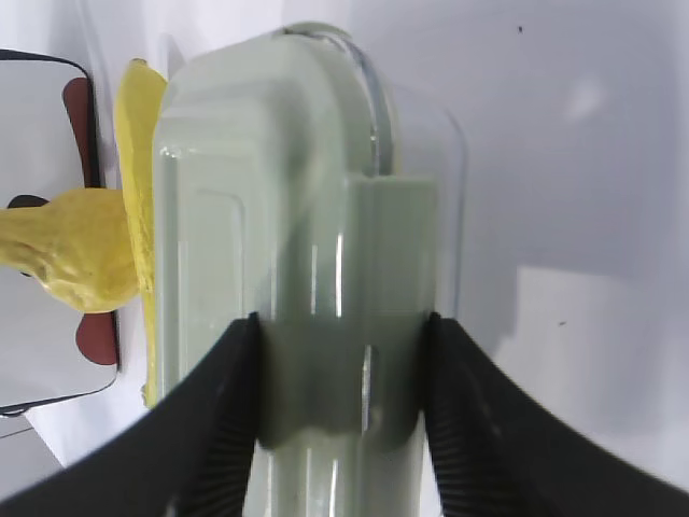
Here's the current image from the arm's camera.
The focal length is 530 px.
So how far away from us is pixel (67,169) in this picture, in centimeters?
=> Roughly 37.0 centimeters.
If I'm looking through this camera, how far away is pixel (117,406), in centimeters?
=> Roughly 42.6 centimeters from the viewpoint.
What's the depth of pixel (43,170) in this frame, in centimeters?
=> About 36.2 centimeters from the camera.
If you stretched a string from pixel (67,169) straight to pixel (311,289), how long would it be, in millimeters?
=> Around 330 millimeters.
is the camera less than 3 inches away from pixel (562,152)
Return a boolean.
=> false
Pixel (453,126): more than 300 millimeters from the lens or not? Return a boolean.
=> false
